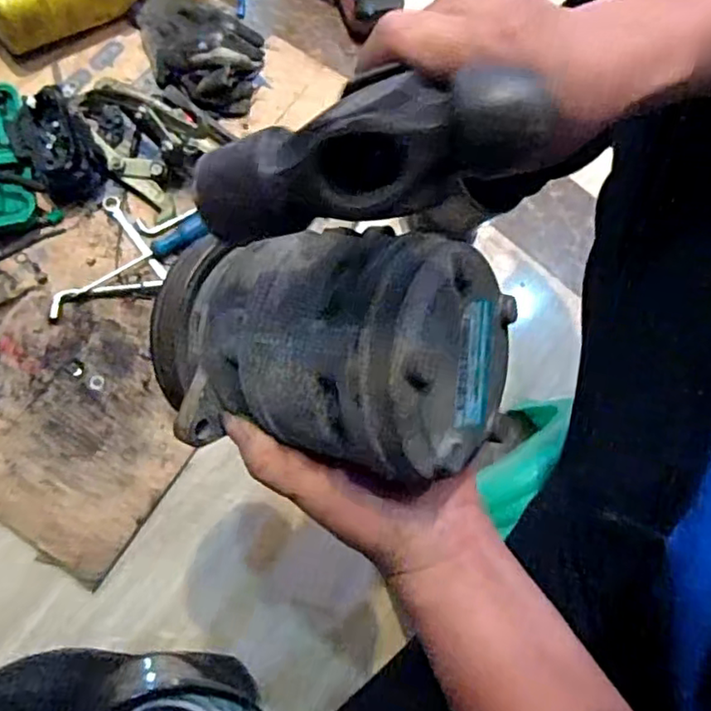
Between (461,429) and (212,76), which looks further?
(212,76)

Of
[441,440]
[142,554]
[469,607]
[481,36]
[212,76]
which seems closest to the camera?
[481,36]

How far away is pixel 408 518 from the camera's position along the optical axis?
29.8cm

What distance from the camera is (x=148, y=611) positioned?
0.636 meters

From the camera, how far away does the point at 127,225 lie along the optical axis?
28.42 inches

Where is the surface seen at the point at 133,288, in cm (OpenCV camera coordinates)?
(-26.0, -7.8, 69.9)

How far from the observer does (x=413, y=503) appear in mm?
303

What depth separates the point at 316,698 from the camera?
25.33 inches

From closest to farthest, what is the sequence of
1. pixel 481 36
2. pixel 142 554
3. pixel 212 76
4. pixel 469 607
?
pixel 481 36, pixel 469 607, pixel 142 554, pixel 212 76

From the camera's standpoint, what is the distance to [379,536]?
0.300m

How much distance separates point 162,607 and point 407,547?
1.415ft

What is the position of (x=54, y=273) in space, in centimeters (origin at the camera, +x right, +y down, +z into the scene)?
(-35.3, -9.5, 69.3)

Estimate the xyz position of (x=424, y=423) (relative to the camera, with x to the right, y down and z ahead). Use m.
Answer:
(0.026, 0.025, 0.251)

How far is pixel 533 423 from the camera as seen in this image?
2.516 ft

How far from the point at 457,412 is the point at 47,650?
54.3 cm

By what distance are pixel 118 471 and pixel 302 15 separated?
688mm

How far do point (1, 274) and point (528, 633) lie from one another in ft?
2.137

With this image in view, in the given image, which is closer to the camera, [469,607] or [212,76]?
[469,607]

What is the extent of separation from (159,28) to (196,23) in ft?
0.173

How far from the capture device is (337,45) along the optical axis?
0.868 meters

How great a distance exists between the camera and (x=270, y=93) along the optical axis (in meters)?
0.821

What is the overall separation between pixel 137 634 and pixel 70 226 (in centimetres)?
44.9
